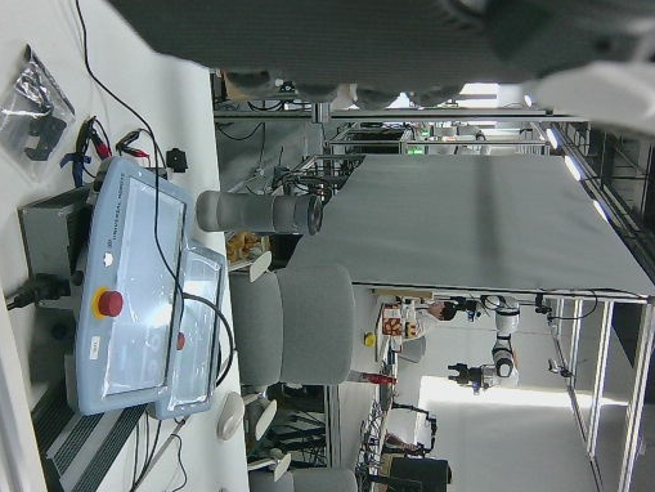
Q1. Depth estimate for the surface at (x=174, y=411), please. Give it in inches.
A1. ~34.7 inches

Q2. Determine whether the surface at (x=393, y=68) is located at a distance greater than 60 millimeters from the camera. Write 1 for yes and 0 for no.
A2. 1

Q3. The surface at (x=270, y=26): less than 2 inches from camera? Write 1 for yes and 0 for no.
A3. 0

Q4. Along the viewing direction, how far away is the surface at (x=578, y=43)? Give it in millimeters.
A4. ~78 millimeters

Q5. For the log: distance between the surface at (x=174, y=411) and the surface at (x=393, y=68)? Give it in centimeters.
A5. ~86.6 centimeters

